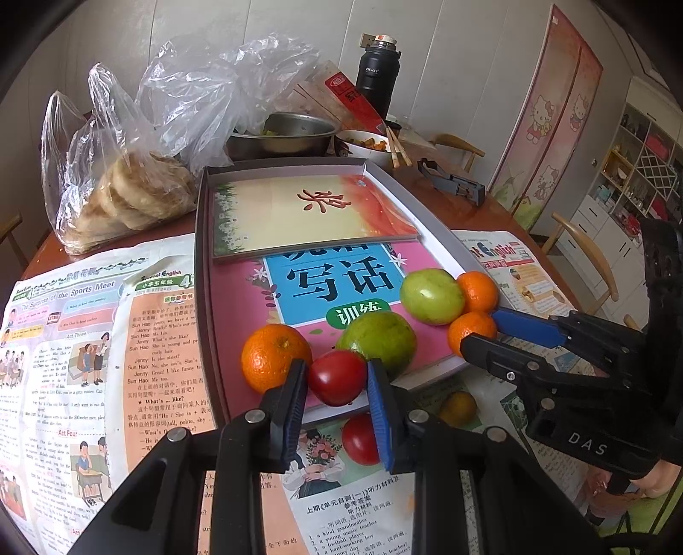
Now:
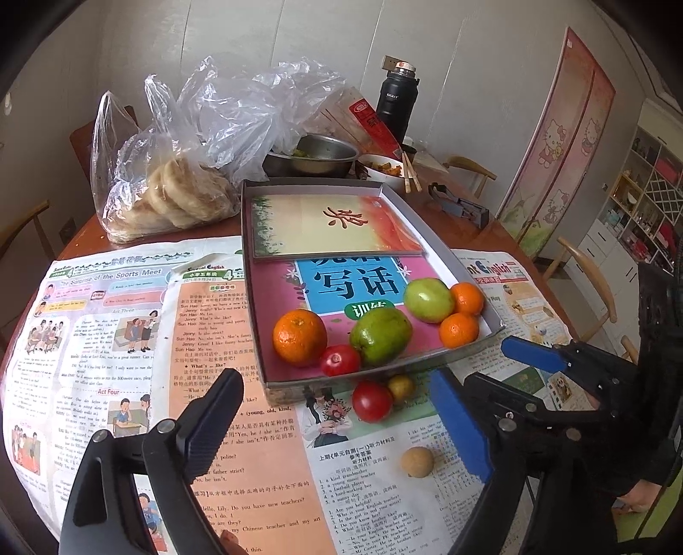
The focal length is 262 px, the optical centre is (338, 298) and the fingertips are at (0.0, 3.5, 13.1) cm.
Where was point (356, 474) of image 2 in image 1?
[353, 525]
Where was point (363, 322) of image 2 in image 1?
[353, 332]
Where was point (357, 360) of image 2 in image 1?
[349, 383]
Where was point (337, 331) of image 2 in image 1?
[318, 346]
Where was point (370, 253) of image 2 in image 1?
[356, 240]
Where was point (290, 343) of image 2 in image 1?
[263, 367]
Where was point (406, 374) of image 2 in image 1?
[411, 399]
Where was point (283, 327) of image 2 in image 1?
[253, 346]
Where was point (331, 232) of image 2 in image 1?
[307, 218]
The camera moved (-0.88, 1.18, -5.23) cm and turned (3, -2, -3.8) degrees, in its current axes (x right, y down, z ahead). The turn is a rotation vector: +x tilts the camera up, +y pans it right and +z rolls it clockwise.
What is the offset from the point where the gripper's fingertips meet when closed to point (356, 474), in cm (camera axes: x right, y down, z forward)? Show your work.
Match in image 1: (353, 525)
Lens distortion: too large to triangulate
Depth ~ 15.1 cm
Right of the camera ~ 1.2 cm
Down from the camera ~ 12.1 cm
From the fingertips = (right, down, depth) - fingertips = (1.2, 12.1, 15.1) - (0.0, 3.5, 13.1) = (1.2, 8.6, 2.0) cm
Between the fingers? no
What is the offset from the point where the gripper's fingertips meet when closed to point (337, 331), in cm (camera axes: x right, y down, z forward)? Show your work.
Match in image 1: (318, 346)
Lens distortion: small
Corrected for the turn = (318, 346) rotated by (-3, 2, 3.8) degrees = (323, 359)
Shift in y = 359 - 331 = 28 px
Pixels from centre = 359 - 298 = 61 px
Depth = (focal length * move down - pixels from centre * move ahead) / shift = (262 * 1.18 - 61 * (-5.23)) / 28 = (309.16 - (-319.03)) / 28 = 628.19 / 28 = 22.4 cm
Right of the camera = (x - centre x) * depth / focal length = (337 - 338) * 22.4 / 262 = -0.1 cm
Down from the camera = (y - centre y) * depth / focal length = (331 - 298) * 22.4 / 262 = 2.8 cm
From the fingertips = (right, down, depth) - fingertips = (-0.1, 2.8, 22.4) - (0.0, 3.5, 13.1) = (-0.1, -0.7, 9.3) cm
Between the fingers? no
